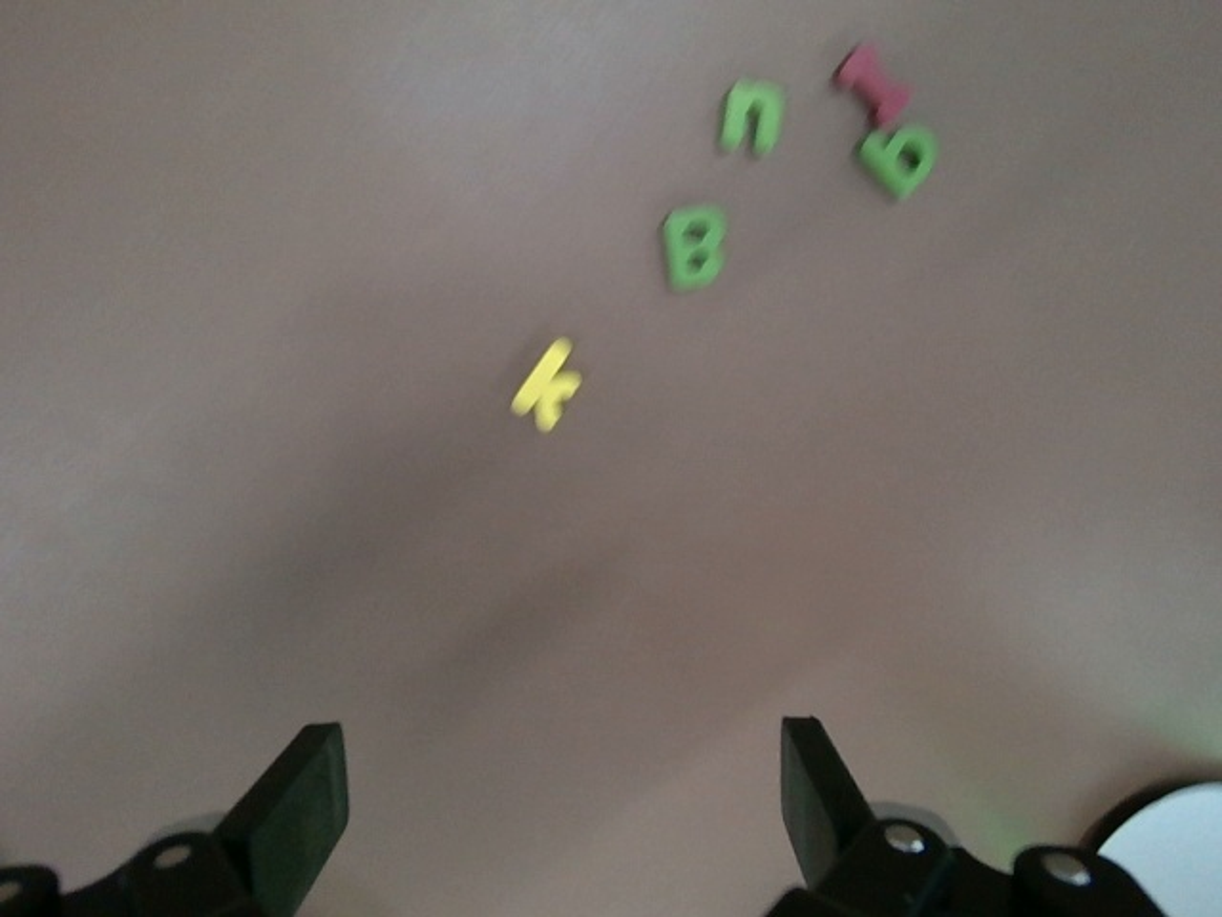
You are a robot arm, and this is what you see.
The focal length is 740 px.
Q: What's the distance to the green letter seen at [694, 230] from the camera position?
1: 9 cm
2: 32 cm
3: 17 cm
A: 2: 32 cm
